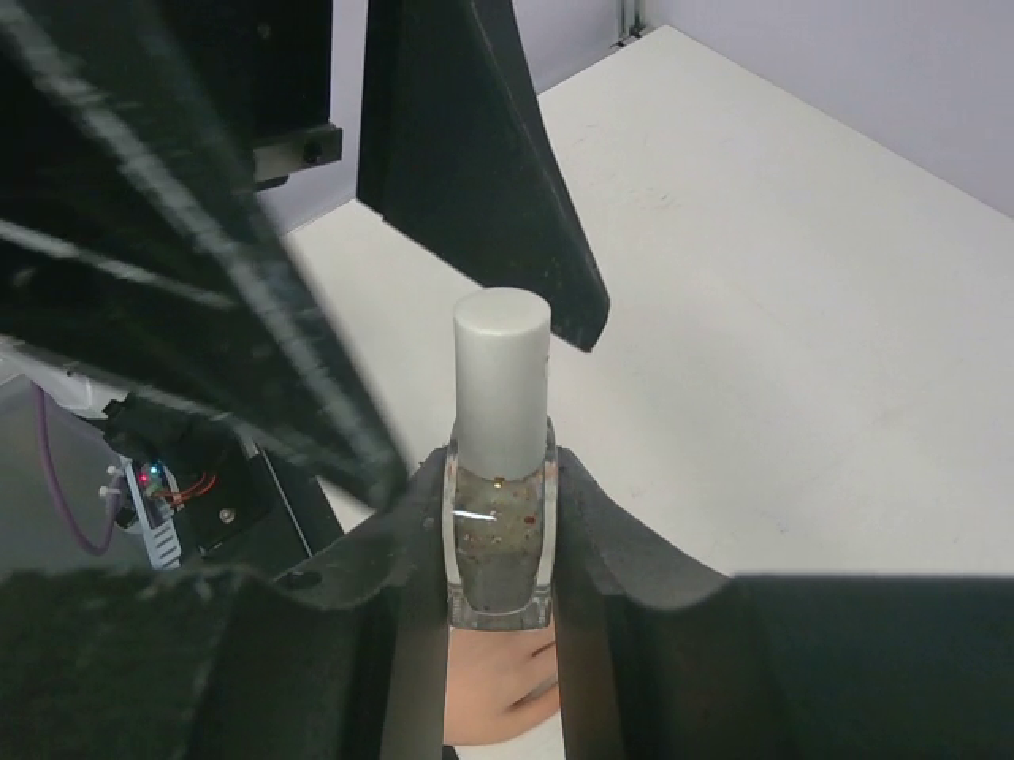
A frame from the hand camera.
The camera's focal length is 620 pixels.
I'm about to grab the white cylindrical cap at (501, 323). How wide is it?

15 mm

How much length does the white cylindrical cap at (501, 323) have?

32 mm

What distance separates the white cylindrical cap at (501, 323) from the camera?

94 mm

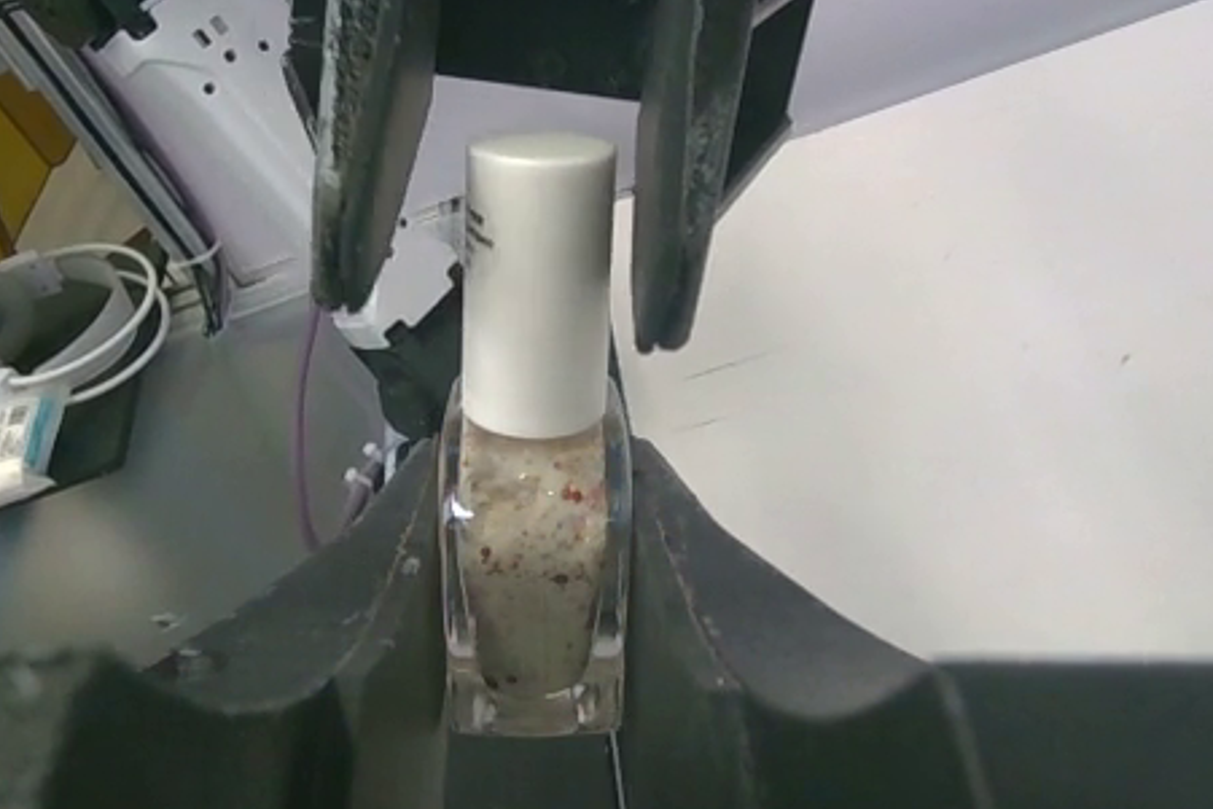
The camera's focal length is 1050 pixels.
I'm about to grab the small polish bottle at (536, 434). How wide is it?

20 mm

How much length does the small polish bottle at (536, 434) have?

65 mm

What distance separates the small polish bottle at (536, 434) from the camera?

109 mm

